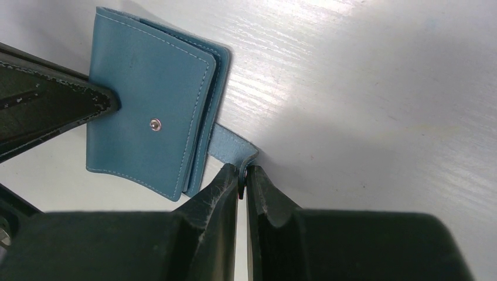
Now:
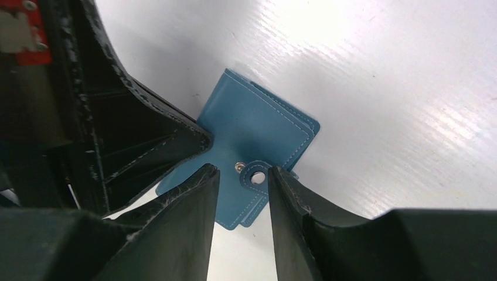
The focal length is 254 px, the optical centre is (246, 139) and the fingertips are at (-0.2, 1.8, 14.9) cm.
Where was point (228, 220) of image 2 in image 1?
[169, 190]
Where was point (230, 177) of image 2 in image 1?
[149, 138]
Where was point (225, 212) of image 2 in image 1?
[162, 181]
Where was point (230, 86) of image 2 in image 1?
[109, 27]
